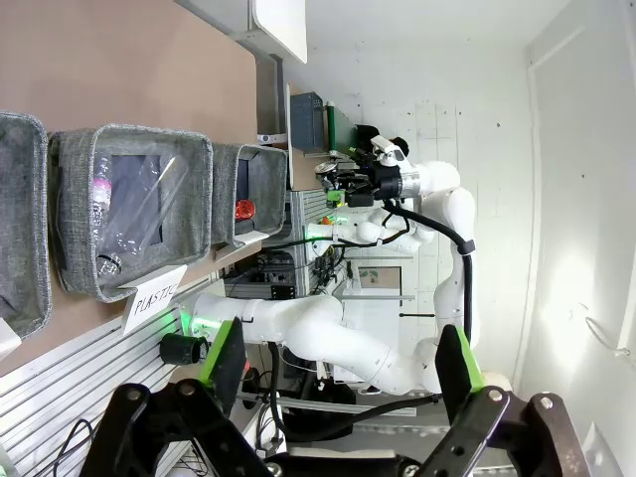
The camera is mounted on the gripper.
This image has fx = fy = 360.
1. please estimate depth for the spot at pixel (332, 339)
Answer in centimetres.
82 cm
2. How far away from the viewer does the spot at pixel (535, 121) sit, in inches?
118 in
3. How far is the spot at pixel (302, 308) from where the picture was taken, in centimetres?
91 cm
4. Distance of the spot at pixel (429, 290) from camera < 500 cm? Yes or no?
Yes
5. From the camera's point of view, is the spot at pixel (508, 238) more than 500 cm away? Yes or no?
No
